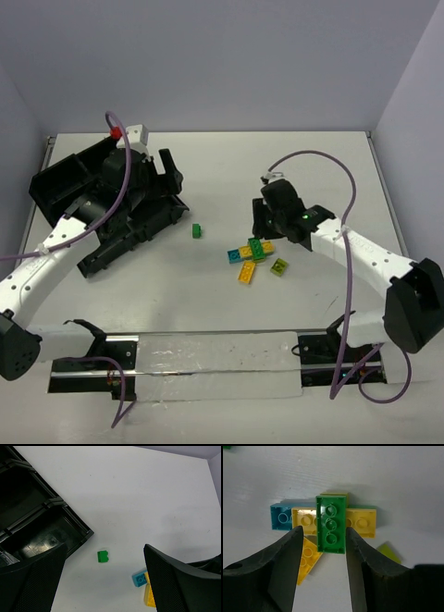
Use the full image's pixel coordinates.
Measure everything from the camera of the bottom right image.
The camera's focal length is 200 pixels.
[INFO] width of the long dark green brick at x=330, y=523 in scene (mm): 31
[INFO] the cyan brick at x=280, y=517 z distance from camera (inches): 9.7
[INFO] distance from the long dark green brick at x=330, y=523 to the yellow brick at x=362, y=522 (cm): 3.5
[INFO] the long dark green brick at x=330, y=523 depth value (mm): 217
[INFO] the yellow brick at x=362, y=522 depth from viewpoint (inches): 8.7
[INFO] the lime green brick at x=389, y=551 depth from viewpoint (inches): 9.7
